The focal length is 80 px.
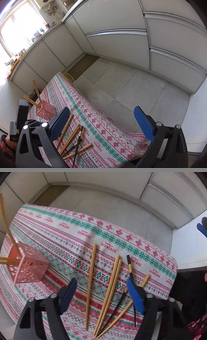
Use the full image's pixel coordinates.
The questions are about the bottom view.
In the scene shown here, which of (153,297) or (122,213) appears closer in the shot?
(153,297)

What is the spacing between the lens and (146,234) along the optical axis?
53.8 centimetres

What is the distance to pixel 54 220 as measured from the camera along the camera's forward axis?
0.20 meters

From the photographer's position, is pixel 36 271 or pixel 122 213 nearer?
pixel 36 271

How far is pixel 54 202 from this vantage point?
1.930ft

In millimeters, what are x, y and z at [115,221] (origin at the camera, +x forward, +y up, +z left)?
(549, 244, -88)

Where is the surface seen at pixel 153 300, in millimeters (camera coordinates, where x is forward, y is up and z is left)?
(64, -44, -51)

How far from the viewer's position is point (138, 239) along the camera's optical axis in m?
0.19

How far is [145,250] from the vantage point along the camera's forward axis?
0.617ft

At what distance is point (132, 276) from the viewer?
173 millimetres

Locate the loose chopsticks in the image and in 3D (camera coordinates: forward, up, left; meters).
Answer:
[110,291], at (0.168, -0.075, -0.015)

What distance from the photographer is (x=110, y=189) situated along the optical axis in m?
0.54

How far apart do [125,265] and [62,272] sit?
14.6cm

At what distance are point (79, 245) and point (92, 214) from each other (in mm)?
465

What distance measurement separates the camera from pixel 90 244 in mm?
188

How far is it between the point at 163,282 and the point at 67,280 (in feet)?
0.80

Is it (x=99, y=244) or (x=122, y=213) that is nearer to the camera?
(x=99, y=244)

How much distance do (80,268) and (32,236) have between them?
0.649ft
